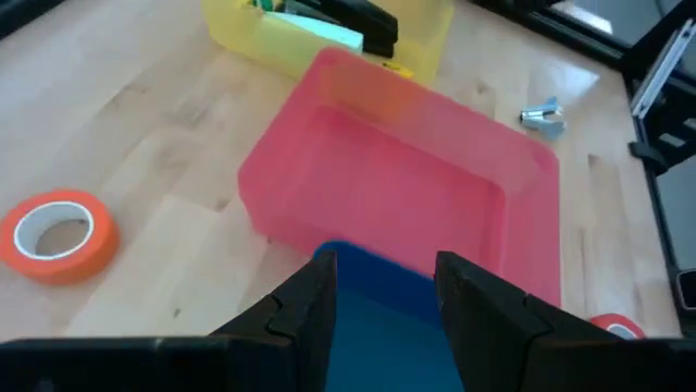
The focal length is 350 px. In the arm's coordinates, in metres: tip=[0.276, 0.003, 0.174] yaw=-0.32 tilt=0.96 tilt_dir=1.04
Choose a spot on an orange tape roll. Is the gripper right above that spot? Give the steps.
Orange tape roll: at (54, 207)
Going straight down, the gripper lands at: (295, 356)
Offset right in the picture ≈ -0.178 m
Offset up in the picture ≈ 0.083 m
Picture right, in the arm's axes = (cos(yaw), sin(yaw)) = (cos(-0.32), sin(-0.32)) = (0.949, -0.315)
Picture up, in the arm's axes = (-sin(yaw), cos(yaw)) = (0.315, 0.949)
Move = offset right × picture right + offset up × picture up = -0.178 × (0.949, -0.315) + 0.083 × (0.315, 0.949) = (-0.143, 0.135) m
Goal = tip + move = (0.276, 0.003) + (-0.143, 0.135) = (0.133, 0.138) m
Distance to move = √((-0.143)² + 0.135²) = 0.197 m
Lined up (within 0.02 m)? 0.197 ≥ 0.02, so no
